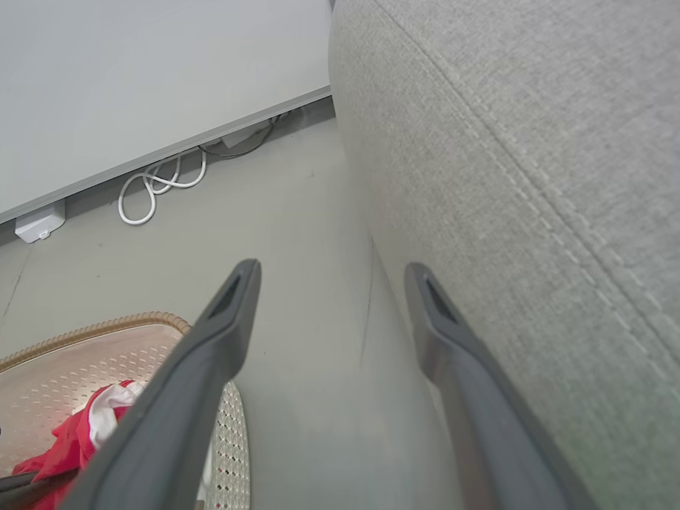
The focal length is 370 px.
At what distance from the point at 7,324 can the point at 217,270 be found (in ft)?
1.324

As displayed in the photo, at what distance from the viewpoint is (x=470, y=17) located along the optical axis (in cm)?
16.2

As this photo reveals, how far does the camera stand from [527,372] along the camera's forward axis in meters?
0.112

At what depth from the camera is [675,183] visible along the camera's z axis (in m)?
0.091

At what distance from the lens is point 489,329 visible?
0.420ft

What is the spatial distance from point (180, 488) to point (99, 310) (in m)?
0.632

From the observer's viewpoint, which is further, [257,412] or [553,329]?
[257,412]

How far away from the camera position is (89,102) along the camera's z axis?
56.9 cm

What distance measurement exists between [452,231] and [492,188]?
0.97 inches

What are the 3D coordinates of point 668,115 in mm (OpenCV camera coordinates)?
(93, -40, 98)

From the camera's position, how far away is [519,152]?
122 mm

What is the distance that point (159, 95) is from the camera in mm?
592

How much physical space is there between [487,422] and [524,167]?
8.9 centimetres

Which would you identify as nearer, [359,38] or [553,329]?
[553,329]

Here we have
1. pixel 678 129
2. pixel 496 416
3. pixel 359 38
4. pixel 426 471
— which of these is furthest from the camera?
pixel 426 471

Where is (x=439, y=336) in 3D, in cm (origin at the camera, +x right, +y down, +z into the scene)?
(2.2, 1.8, 7.9)

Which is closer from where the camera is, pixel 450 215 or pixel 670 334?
pixel 670 334

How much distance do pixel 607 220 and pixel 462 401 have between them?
6.9cm

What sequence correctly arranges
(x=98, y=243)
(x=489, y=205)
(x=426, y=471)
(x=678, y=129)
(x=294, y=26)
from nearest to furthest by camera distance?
(x=678, y=129) → (x=489, y=205) → (x=426, y=471) → (x=294, y=26) → (x=98, y=243)

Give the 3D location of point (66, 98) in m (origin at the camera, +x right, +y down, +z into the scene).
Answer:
(-0.439, -0.251, 0.555)

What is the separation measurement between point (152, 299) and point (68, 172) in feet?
1.038

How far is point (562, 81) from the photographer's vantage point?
12.1cm

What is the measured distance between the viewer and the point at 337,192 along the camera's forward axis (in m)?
0.613
